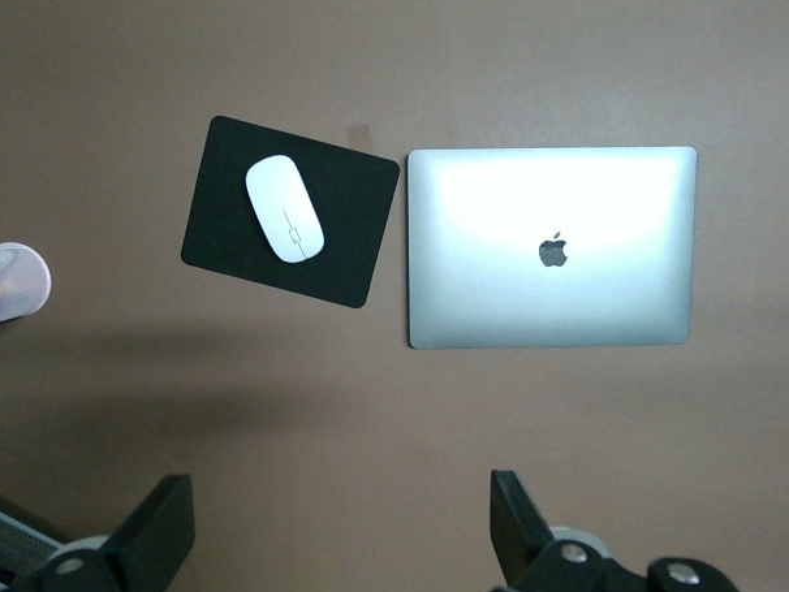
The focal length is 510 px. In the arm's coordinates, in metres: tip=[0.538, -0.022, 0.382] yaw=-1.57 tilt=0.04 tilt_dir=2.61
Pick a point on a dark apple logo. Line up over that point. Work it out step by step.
Dark apple logo: pixel (552, 255)
Spot straight below the gripper: (373, 307)
Offset right in the picture ≈ 0.191 m
Offset up in the picture ≈ 0.053 m
Picture right, in the arm's axes = (cos(yaw), sin(yaw)) = (cos(-1.57), sin(-1.57)) = (0.001, -1.000)
Picture up, in the arm's axes = (-sin(yaw), cos(yaw)) = (1.000, 0.001)
Move = offset right × picture right + offset up × picture up = 0.191 × (0.001, -1.000) + 0.053 × (1.000, 0.001) = (0.053, -0.191) m
Goal = tip + move = (0.538, -0.022) + (0.053, -0.191) = (0.591, -0.213) m
Length of the move = √(0.053² + (-0.191)²) = 0.198 m
Already lined up (within 0.02 m)? 0.198 ≥ 0.02, so no
